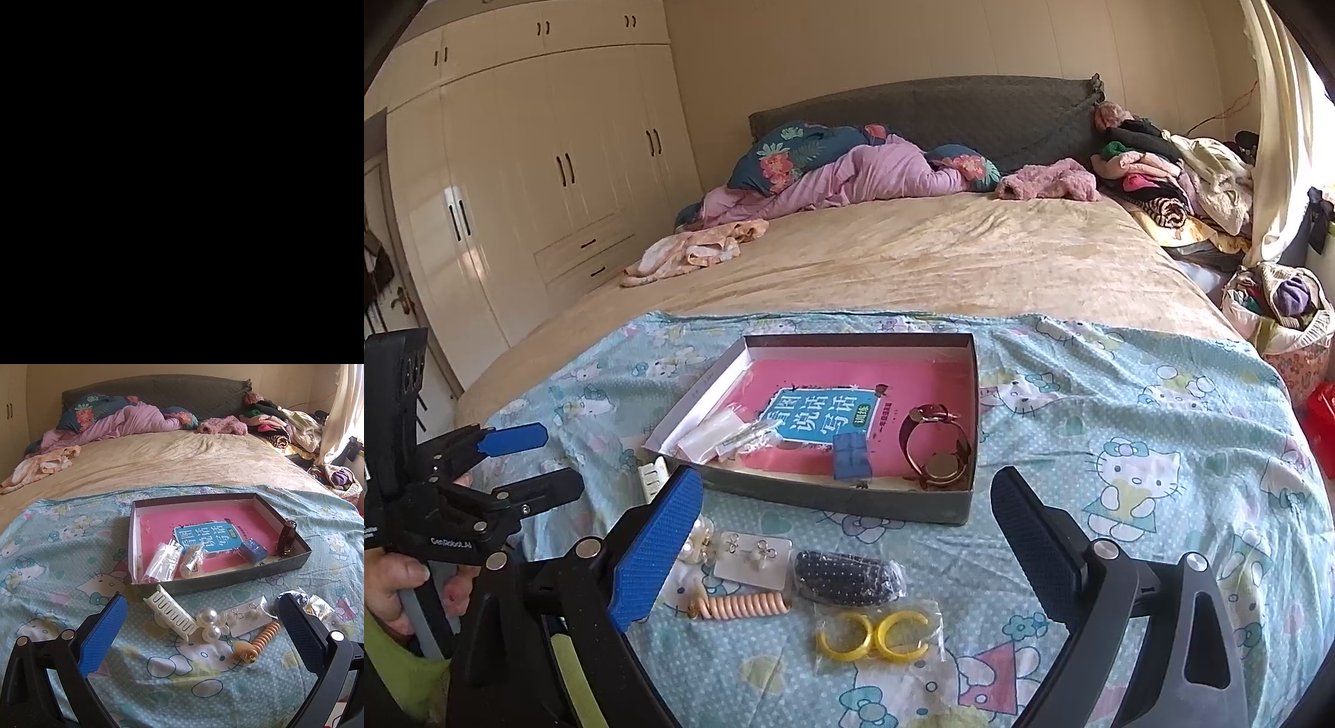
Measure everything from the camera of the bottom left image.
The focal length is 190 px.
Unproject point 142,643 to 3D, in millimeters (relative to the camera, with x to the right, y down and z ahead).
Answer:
(-53, 121, 210)

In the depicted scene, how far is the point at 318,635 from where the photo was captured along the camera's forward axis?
2.31 inches

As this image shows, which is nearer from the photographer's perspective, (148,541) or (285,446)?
(148,541)

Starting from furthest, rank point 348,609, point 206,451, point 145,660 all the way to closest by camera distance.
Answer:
point 206,451 → point 348,609 → point 145,660

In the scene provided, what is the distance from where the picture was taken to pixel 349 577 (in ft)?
0.87

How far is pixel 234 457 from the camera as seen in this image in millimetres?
800

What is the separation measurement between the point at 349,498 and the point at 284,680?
160.5 centimetres

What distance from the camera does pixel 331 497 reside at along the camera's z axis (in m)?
0.49

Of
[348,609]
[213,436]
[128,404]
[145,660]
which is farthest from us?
[128,404]

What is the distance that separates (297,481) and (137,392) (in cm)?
182.5

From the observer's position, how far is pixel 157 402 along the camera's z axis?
4.940 ft

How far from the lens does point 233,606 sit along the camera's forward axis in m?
0.25

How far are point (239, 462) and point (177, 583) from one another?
715 mm

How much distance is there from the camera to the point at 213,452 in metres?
0.83

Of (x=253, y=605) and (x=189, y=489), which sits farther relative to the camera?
(x=189, y=489)

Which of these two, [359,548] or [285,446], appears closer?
[359,548]

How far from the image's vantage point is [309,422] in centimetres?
123.7

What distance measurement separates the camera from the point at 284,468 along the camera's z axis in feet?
2.46

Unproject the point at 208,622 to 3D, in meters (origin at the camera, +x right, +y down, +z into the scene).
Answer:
(0.030, 0.093, 0.212)

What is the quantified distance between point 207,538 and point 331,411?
6.588ft

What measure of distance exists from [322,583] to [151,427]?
57.93 inches

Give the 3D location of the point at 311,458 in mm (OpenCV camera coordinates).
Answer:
(1232, -866, 1352)

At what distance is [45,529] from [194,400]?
6.275 ft
